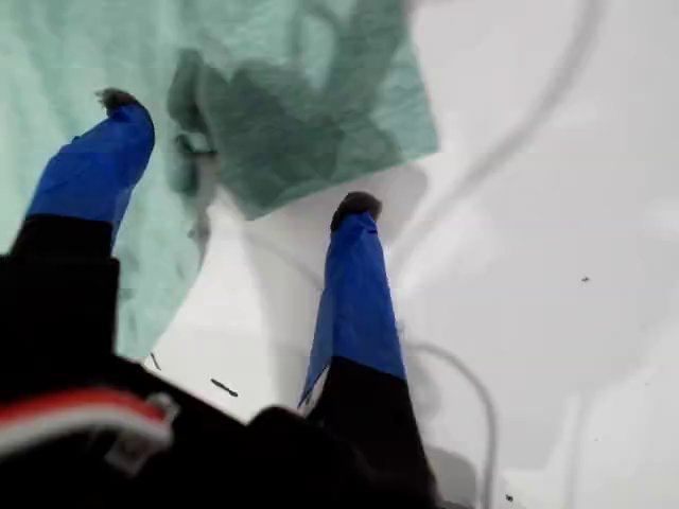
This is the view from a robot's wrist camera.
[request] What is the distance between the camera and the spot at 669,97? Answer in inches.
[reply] 7.6 inches.
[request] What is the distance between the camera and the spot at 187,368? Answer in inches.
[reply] 12.5 inches.
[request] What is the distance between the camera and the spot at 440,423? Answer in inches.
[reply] 10.9 inches.
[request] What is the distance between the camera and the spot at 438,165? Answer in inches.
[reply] 8.8 inches.
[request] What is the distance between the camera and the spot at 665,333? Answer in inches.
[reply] 8.9 inches.
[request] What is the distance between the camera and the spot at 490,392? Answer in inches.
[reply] 10.2 inches.
